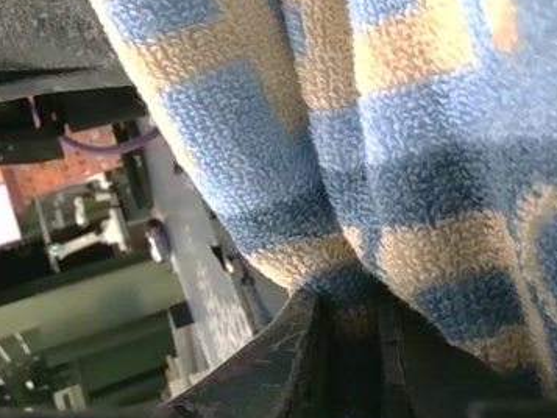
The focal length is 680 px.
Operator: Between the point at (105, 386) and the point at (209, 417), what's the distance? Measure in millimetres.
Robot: Approx. 4633 mm.
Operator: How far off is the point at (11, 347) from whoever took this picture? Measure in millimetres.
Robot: Approx. 4584 mm.
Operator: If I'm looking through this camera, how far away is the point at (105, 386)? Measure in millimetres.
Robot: Approx. 4455 mm.
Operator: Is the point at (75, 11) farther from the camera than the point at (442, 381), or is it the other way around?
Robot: The point at (75, 11).
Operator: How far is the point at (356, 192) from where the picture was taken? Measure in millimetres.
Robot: Approx. 111 mm.
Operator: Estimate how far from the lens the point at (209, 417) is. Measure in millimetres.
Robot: Approx. 75 mm.
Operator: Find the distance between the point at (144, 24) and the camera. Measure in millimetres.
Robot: Approx. 106 mm.
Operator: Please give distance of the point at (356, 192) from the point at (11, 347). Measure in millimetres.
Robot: Approx. 4854 mm.
